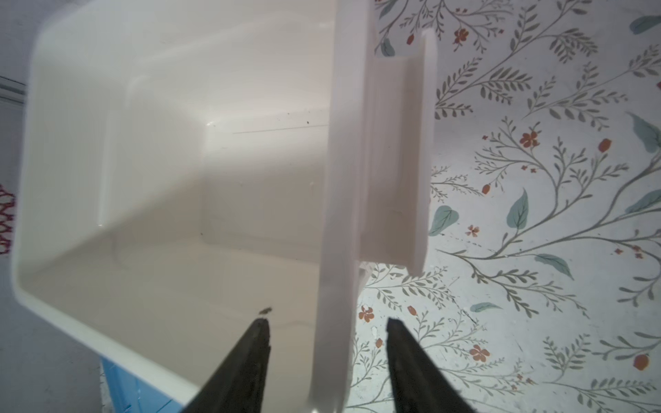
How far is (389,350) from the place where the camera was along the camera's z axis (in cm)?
9.2

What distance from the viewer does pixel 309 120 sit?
0.925ft

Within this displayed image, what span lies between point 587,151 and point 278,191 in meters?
0.298

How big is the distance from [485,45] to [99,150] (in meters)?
0.409

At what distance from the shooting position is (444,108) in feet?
0.753

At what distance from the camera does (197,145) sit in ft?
1.139

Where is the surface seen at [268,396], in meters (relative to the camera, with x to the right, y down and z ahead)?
(-0.026, 0.080, 0.101)

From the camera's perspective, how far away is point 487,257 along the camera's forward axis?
0.686ft

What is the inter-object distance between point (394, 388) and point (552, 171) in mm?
216

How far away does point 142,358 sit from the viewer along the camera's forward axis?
0.412 feet

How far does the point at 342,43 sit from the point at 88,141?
0.304 m

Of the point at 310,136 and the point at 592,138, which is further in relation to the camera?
the point at 310,136

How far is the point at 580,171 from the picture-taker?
18.7 centimetres

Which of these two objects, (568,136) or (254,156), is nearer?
(568,136)

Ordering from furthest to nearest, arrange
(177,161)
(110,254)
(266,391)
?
(177,161), (110,254), (266,391)

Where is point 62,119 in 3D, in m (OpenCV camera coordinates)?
(-0.262, -0.075, 0.228)

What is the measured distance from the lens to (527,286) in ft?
0.646

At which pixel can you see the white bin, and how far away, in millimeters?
(107,179), 259 millimeters
